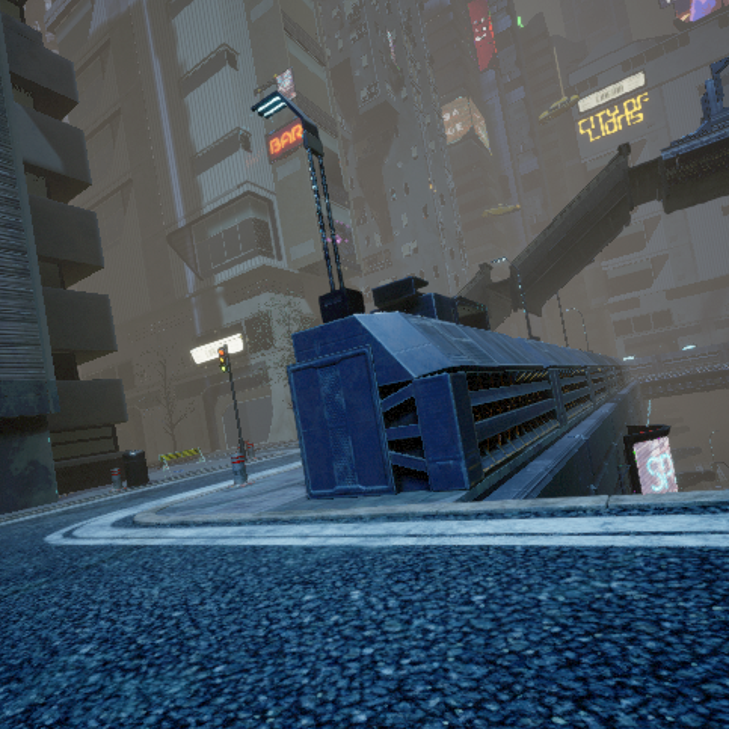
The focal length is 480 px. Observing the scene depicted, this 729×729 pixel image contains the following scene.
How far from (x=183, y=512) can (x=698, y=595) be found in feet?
19.6

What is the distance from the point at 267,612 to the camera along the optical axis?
2331 mm

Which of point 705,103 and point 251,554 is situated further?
point 705,103

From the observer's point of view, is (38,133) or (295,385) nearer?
(295,385)

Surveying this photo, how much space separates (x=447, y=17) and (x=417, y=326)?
88.8 metres

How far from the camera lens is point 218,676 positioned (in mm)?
1747

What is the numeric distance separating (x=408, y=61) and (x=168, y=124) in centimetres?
2680

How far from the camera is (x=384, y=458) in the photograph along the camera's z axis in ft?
16.9

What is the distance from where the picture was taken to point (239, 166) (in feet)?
112

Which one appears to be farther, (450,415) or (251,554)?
(450,415)

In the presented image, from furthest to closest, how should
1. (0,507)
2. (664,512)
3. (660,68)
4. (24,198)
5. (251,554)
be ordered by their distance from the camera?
(660,68)
(24,198)
(0,507)
(251,554)
(664,512)

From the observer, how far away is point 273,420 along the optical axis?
3273cm

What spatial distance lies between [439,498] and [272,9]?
42220 mm

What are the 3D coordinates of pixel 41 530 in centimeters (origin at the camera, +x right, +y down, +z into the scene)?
(-486, 251, 683)

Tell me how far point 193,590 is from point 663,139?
311 feet

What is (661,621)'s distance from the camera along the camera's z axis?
171 cm

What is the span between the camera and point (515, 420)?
265 inches

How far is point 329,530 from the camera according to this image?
12.8 ft

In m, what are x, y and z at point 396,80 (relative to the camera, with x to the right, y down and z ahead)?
(2.98, -28.09, 51.03)

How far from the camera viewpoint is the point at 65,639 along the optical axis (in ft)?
7.75

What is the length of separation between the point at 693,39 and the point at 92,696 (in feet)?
333

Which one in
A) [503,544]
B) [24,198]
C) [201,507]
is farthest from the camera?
[24,198]

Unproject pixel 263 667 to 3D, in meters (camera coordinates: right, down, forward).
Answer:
(-0.40, 1.18, 1.77)
